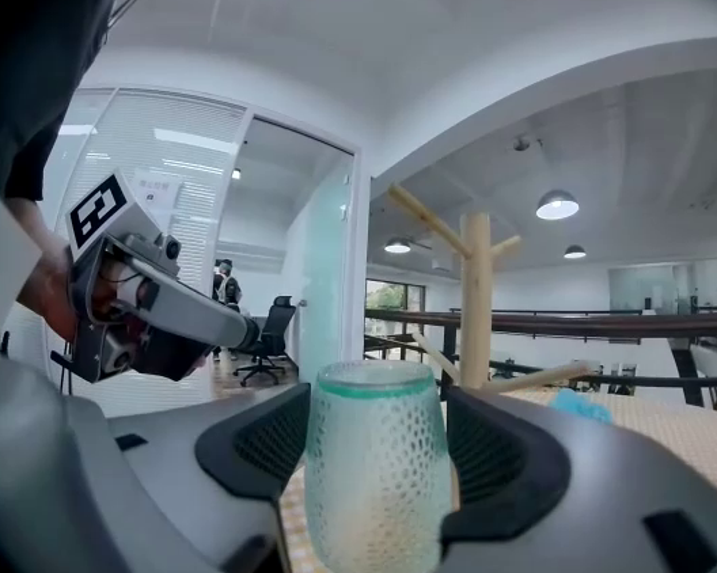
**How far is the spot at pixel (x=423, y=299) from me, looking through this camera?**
706.2cm

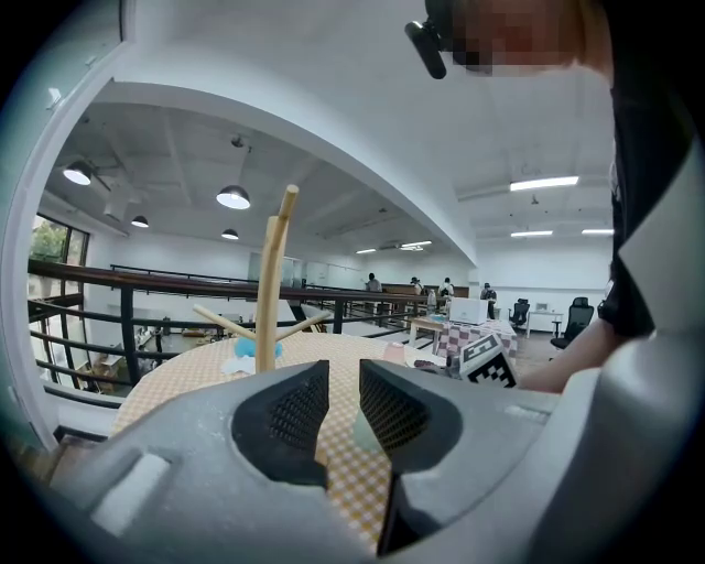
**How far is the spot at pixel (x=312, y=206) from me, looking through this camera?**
513.0cm

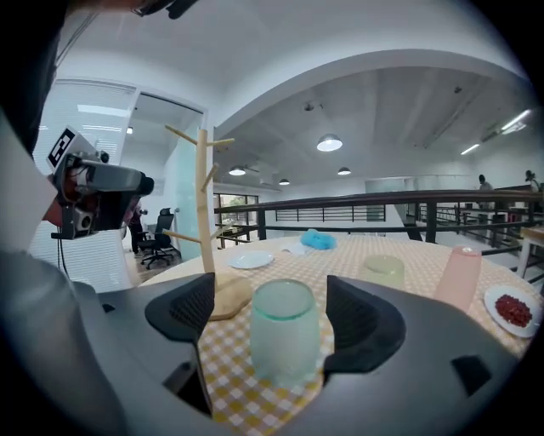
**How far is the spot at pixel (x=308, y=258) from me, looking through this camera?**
40.4cm

